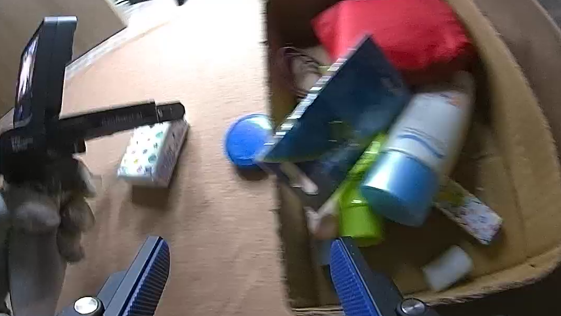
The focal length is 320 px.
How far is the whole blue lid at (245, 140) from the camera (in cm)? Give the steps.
Actual span ~ 5.0 cm
Endpoints: (234, 164), (259, 113)
Apparent span = sqrt((259 - 234)**2 + (164 - 113)**2) = 57 px
Depth = focal length * actual span / apparent span = 320 * 5.0 / 57 = 28.1 cm
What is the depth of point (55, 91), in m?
0.199
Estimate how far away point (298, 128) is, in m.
0.188
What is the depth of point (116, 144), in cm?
36.9
